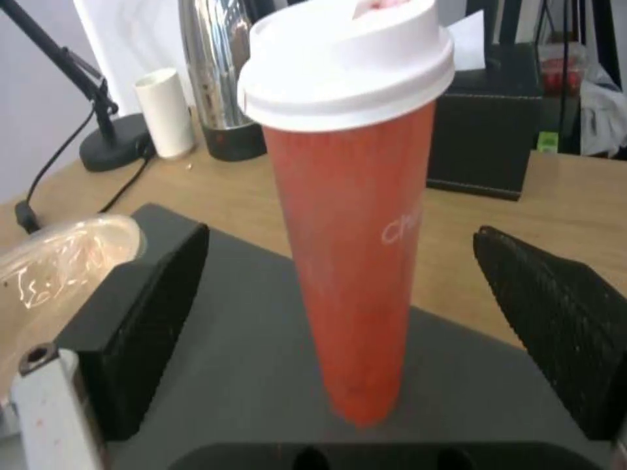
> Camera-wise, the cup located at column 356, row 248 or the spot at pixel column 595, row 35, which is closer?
the cup located at column 356, row 248
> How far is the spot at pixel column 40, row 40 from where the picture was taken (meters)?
about 0.539 meters
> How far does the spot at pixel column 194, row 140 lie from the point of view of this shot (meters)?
about 0.553 meters
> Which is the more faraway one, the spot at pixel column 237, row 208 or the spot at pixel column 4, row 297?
the spot at pixel column 237, row 208
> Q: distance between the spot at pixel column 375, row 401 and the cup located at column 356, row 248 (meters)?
about 0.104 meters
